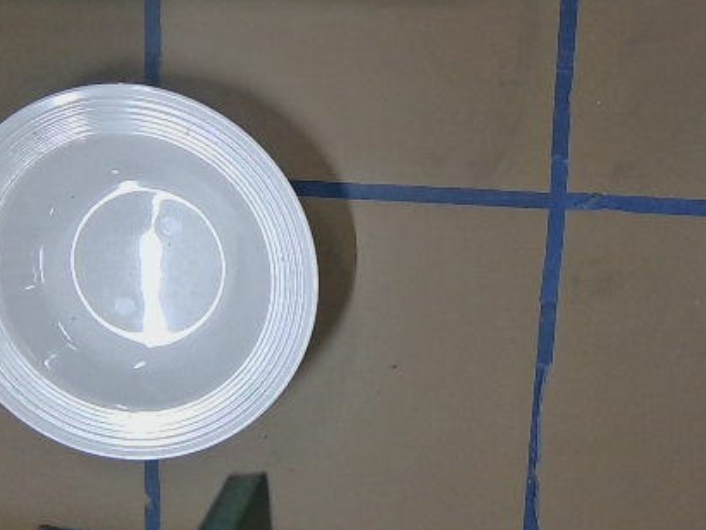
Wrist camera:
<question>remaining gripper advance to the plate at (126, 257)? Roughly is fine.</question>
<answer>33 cm</answer>
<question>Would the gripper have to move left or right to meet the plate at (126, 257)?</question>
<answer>left</answer>
